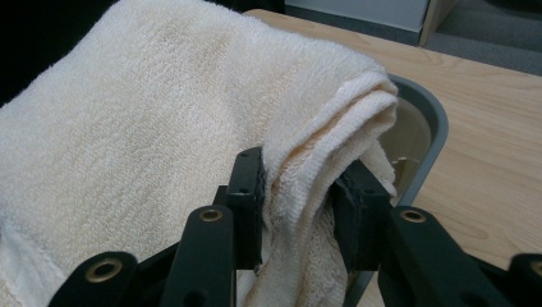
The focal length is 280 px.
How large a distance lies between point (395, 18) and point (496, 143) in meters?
1.195

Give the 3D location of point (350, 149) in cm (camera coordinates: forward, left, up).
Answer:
(8.0, -2.3, 0.1)

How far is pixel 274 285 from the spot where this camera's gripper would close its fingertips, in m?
0.044

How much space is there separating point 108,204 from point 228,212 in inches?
2.38

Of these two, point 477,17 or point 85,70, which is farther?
point 477,17

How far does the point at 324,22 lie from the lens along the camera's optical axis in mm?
1397

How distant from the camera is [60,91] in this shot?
125 millimetres

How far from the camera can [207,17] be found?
123 millimetres

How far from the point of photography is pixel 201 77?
0.369 feet

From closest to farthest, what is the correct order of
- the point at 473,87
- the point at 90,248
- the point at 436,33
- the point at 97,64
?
1. the point at 90,248
2. the point at 97,64
3. the point at 473,87
4. the point at 436,33

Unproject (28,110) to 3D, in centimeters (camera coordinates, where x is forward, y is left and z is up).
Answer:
(12.5, 10.9, 1.9)

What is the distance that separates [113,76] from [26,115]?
44 mm

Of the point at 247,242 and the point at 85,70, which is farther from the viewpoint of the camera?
the point at 85,70

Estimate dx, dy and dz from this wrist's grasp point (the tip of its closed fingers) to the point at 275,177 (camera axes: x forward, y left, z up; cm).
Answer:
(-3.2, 0.7, 0.0)

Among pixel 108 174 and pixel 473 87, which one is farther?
pixel 473 87

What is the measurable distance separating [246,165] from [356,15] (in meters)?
1.430

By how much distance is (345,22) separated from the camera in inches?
52.57

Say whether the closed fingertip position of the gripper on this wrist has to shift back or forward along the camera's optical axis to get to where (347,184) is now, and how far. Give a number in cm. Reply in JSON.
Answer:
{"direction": "back", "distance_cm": 3.2}

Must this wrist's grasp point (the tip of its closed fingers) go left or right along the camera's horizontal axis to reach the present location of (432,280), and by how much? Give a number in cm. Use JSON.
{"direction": "right", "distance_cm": 2.0}

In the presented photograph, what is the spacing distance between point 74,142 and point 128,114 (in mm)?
25

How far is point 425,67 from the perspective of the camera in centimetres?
29.7

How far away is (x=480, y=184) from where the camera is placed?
208 mm

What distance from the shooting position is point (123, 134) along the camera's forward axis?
0.113 m

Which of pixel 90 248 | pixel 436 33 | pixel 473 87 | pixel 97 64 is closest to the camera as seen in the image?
pixel 90 248

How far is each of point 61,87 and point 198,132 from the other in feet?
0.246

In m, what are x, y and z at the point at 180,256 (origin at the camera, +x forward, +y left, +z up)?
(0.056, 0.018, -0.021)

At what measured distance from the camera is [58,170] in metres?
0.113
